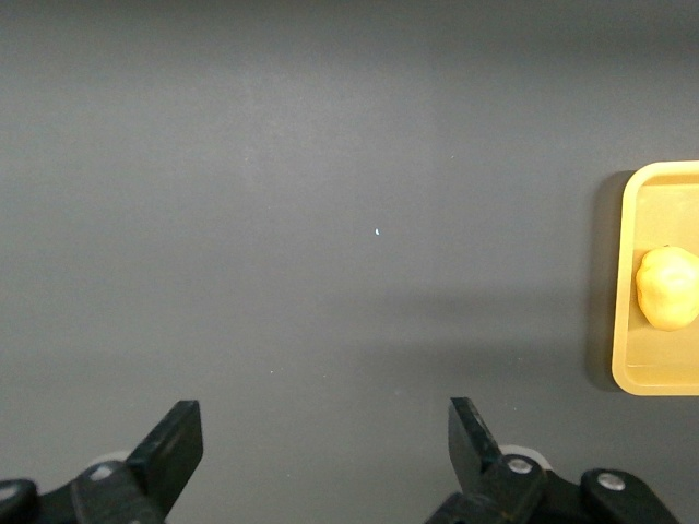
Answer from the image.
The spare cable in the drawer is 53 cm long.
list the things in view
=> Yellow tray, lumpy yellow object, two black gripper fingers, grey surface
Give the depth of the point at (x=668, y=287) relative to the camera.
=> 442 millimetres
Tell me whether the spot at pixel (x=144, y=462) is closer to the camera than the spot at pixel (x=327, y=25). Write 1 for yes and 0 for no.
=> 1
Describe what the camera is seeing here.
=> A mostly empty, plain grey surface seen from the wrist or gripper camera, with two black gripper fingers poking in along the bottom. At the right edge there's a yellow tray, partly cut off, with a lumpy yellow object in it. A few tiny light specks are scattered on the surface.
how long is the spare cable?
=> 53 cm
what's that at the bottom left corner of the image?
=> A black gripper finger
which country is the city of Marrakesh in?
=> Morocco
